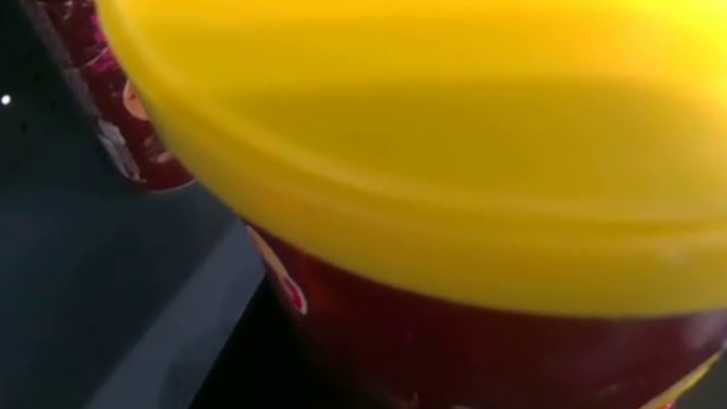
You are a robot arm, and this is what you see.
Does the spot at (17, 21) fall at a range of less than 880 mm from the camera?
yep
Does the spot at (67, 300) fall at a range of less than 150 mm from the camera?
nope
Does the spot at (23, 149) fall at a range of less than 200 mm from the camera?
nope
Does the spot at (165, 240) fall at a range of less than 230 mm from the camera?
nope
